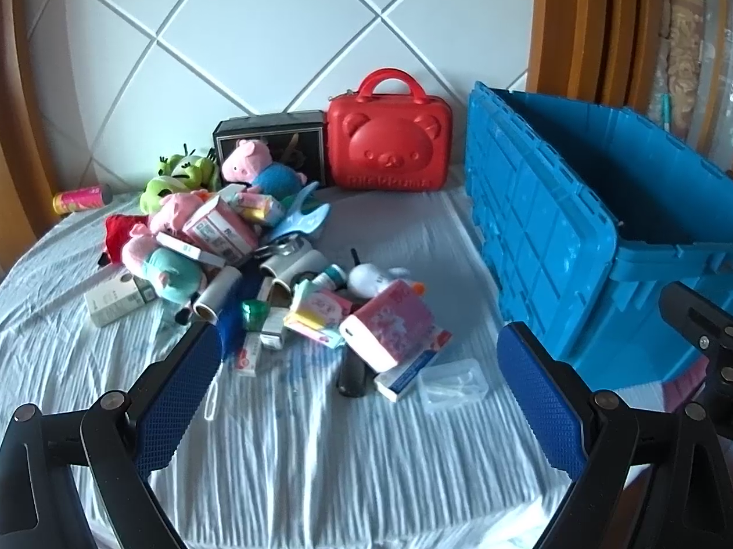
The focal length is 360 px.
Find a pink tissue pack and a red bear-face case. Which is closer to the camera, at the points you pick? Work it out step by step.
Pink tissue pack: at (384, 329), depth ≈ 44.5 cm
Red bear-face case: at (388, 141), depth ≈ 80.2 cm
Depths: 44.5 < 80.2
Closer to the camera: pink tissue pack
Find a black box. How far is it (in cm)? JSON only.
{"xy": [297, 130], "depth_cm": 83.0}
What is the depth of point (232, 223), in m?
0.604
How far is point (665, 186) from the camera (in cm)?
51.2
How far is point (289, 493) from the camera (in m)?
0.319
